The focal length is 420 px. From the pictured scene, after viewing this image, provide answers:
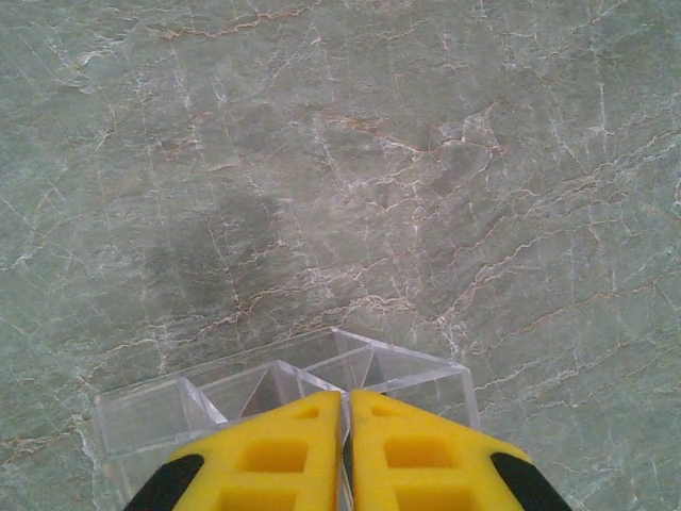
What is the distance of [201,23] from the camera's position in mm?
151

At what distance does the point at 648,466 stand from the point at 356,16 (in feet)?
0.863

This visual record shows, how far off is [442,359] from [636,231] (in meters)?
0.120

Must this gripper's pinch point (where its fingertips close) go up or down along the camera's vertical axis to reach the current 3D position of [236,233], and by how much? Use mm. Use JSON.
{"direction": "up", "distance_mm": 42}

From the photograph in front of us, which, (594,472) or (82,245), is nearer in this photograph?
(82,245)

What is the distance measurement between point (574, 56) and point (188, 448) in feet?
0.715

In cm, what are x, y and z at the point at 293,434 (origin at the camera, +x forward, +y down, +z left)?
(7.1, 3.1, 0.9)

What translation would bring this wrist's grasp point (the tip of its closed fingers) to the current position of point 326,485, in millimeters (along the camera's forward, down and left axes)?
(-37, -3, 3)

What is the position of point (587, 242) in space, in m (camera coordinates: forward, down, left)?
(0.199, -0.005, -0.117)

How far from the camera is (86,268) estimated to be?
0.481 ft

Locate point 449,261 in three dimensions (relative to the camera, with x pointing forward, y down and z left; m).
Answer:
(0.181, 0.004, -0.046)

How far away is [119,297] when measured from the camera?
0.492ft

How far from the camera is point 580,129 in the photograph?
0.636 feet

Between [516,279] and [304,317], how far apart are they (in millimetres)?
98

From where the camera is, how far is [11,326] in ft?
0.466

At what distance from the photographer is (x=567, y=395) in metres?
0.201

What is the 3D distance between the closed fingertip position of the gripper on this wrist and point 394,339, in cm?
8.6

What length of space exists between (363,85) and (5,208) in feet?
0.445

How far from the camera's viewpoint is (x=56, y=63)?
0.461 ft

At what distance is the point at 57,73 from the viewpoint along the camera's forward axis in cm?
14.1

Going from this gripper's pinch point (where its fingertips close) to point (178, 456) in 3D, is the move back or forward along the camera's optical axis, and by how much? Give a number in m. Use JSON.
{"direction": "back", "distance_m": 0.029}

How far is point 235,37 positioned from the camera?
15.4 centimetres

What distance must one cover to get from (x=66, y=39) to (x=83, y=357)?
110 millimetres

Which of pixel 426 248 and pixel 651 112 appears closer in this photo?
pixel 426 248
